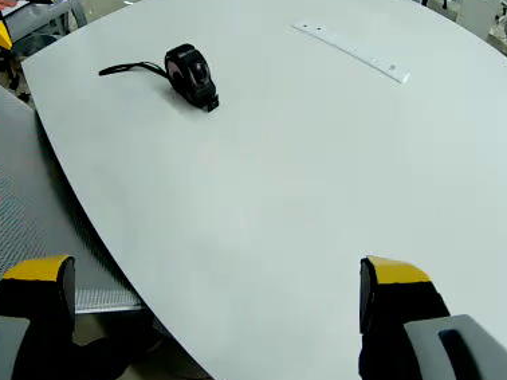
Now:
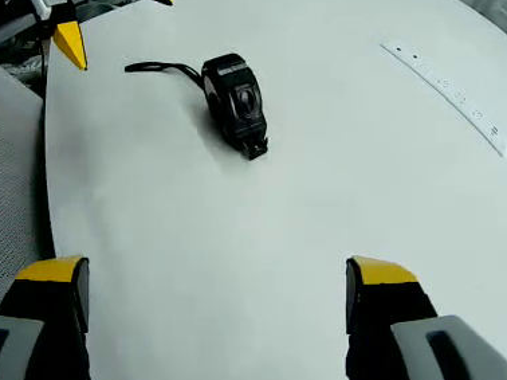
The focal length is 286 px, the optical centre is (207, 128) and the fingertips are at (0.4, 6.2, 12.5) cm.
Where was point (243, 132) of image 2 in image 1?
[201, 92]
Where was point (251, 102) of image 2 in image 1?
[204, 72]
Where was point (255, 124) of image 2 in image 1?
[207, 86]
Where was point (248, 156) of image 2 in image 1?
[207, 109]
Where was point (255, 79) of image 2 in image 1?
[203, 58]
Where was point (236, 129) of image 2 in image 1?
[196, 91]
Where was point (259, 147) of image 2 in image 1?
[213, 102]
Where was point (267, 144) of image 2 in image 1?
[218, 99]
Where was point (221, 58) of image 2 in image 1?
[178, 47]
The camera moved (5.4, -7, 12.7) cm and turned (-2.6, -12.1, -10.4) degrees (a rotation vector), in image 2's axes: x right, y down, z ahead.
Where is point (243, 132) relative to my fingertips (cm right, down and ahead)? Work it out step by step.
Match in image 1: (201, 92)
Lens distortion: small
Without the rotation = (201, 92) rotated by (2.6, 12.1, 10.4) degrees = (270, 83)
Shift in y = 83 - 132 = -49 px
Pixels from centre = 83 - 128 = -45 px
Depth = (focal length × move down - pixels from centre × move ahead) / shift = (286 × (-7) - (-45) × 12.7) / (-49) = (-2002 - (-571.5)) / (-49) = -1430.5 / (-49) = 29.2 cm
Right of the camera = (x - centre x) × depth / focal length = (243 - 207) × 29.2 / 286 = 3.7 cm
Down from the camera = (y - centre y) × depth / focal length = (132 - 128) × 29.2 / 286 = 0.4 cm
From the fingertips = (right, down, depth) - fingertips = (3.7, 0.4, 29.2) - (0.4, 6.2, 12.5) = (3.3, -5.8, 16.7) cm
Between the fingers? no
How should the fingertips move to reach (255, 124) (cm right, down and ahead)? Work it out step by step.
Match in image 1: (207, 86)
Lens distortion: small
Without the rotation = (207, 86) rotated by (2.6, 12.1, 10.4) degrees = (277, 78)
Shift in y = 78 - 124 = -46 px
Pixels from centre = 78 - 128 = -50 px
Depth = (focal length × move down - pixels from centre × move ahead) / shift = (286 × (-7) - (-50) × 12.7) / (-46) = (-2002 - (-635)) / (-46) = -1367 / (-46) = 29.7 cm
Right of the camera = (x - centre x) × depth / focal length = (255 - 207) × 29.7 / 286 = 5.0 cm
Down from the camera = (y - centre y) × depth / focal length = (124 - 128) × 29.7 / 286 = -0.4 cm
From the fingertips = (right, down, depth) - fingertips = (5.0, -0.4, 29.7) - (0.4, 6.2, 12.5) = (4.6, -6.6, 17.2) cm
Between the fingers? no
